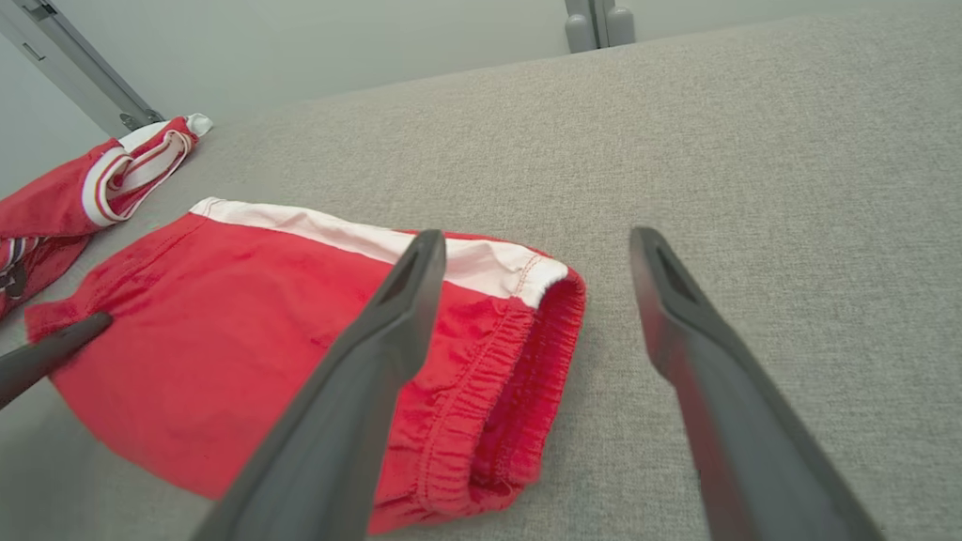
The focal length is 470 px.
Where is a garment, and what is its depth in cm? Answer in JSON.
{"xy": [29, 236], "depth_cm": 36.6}
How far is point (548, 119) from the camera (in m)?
0.342
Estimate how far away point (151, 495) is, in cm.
23.1
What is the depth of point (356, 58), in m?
0.861
